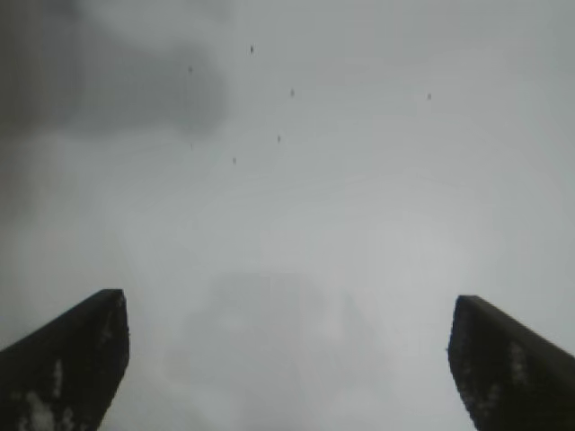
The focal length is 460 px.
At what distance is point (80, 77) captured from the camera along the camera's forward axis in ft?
1.090

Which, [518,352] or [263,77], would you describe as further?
[263,77]

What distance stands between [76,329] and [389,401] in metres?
0.330

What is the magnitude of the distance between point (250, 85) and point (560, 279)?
278 millimetres

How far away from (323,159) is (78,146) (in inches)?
7.08

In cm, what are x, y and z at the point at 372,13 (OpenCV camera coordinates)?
(5.8, -13.7, 32.9)

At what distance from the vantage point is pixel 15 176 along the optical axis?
34.2 centimetres

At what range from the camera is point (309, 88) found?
33.5cm

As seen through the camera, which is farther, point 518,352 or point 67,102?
point 67,102

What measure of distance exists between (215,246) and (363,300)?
0.122 metres

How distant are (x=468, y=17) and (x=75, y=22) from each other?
27.8cm

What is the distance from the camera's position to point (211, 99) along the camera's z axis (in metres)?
0.335

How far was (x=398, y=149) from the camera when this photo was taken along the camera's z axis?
13.51 inches

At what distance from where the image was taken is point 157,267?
0.353 meters

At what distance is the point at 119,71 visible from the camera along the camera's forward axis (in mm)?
331

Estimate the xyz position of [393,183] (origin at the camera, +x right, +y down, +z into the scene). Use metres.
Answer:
(0.078, -0.017, 0.347)

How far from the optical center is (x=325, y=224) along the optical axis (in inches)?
13.81

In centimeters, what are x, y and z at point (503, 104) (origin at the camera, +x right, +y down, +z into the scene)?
(15.6, -7.4, 34.0)

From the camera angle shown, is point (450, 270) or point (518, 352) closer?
point (518, 352)

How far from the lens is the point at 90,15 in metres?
0.326

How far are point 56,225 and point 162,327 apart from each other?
11.0 centimetres
